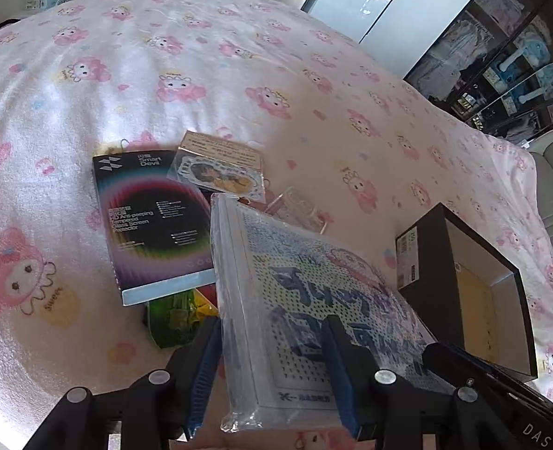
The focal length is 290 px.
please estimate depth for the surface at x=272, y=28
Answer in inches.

29 in.

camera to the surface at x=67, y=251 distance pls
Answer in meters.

0.20 m.

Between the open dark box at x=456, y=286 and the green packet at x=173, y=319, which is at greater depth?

The open dark box.

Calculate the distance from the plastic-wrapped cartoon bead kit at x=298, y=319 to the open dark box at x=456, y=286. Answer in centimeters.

27 cm.

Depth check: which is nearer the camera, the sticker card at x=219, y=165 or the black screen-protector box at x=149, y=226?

The black screen-protector box.

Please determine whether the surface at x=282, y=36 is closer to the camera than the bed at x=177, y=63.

No.

